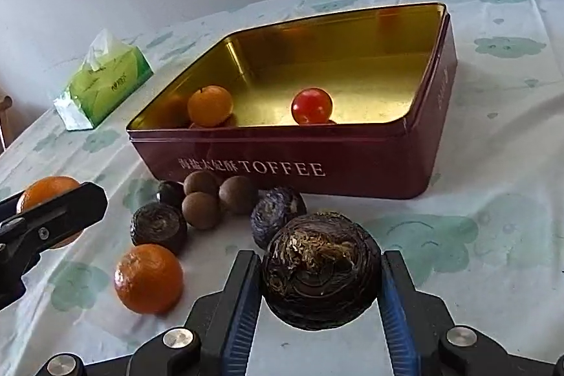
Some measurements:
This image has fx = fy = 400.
How wide does the hand have to open to take the dark fruit located at x=319, y=274?
(1) 7.0 cm
(2) 3.4 cm
-> 2
How far is the small orange located at x=147, y=279 from where the picture was taken?
(1) 27.5 cm
(2) 39.1 cm
(3) 19.4 cm
-> 3
The dark fruit located at x=319, y=274 is how far from the camera?
(1) 46.8 cm
(2) 5.2 cm
(3) 10.8 cm
(4) 22.5 cm
-> 3
